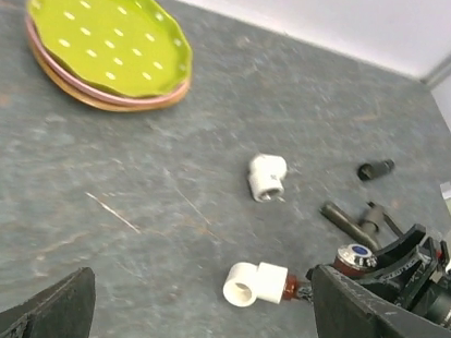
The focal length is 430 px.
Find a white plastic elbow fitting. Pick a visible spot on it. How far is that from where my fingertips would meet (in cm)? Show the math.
Where the fingertips would meet: pixel (204, 278), depth ≈ 14.9 cm
White plastic elbow fitting: pixel (250, 282), depth ≈ 42.7 cm
Forward = object depth − fingertip depth = 42.7 − 14.9 = 27.8 cm
Right of the fingertips ≈ 4.3 cm
Down from the fingertips ≈ 3.9 cm
Total distance = √(forward² + right² + down²) = √(27.8² + 4.3² + 3.9²) = 28.4 cm
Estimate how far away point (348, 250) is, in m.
0.41
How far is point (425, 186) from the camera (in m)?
0.74
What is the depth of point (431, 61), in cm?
92.9
